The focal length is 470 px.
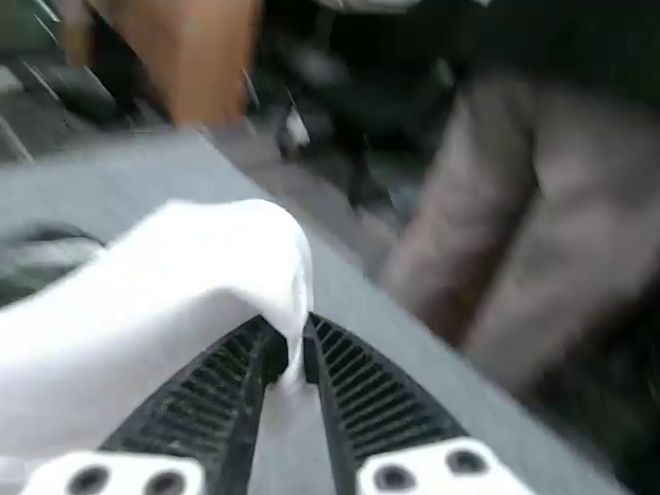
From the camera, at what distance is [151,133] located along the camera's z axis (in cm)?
170.8

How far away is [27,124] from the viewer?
5.303ft

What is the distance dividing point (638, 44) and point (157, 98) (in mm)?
1813

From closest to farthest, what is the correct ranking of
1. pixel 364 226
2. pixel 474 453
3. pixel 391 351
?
pixel 474 453 < pixel 391 351 < pixel 364 226

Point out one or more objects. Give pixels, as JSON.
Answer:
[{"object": "white shirt", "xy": [156, 299]}]

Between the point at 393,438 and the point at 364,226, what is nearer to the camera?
the point at 393,438

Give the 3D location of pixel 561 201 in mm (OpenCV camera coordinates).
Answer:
(276, -45, 548)

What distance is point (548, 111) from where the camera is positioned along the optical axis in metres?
0.534

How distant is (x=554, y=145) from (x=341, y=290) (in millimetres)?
302

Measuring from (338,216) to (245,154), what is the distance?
44.5 centimetres

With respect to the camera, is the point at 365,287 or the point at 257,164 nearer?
the point at 365,287

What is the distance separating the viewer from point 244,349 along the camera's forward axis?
108 mm

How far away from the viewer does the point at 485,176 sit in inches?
25.45

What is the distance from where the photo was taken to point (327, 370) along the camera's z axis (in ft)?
0.337

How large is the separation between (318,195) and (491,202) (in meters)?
0.995

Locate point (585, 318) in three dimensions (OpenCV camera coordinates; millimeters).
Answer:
(329, 98, 594)

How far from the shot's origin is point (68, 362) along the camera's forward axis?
126mm

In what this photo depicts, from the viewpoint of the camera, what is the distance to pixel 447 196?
2.312 ft
